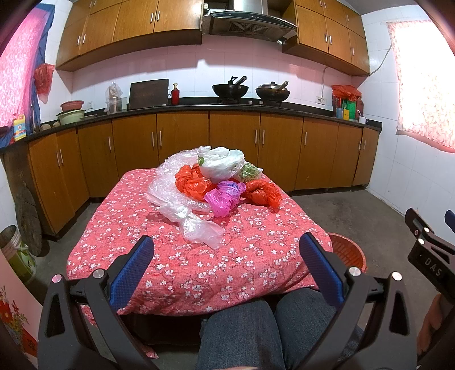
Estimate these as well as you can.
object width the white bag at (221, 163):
4in
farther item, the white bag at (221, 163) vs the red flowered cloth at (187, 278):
the white bag
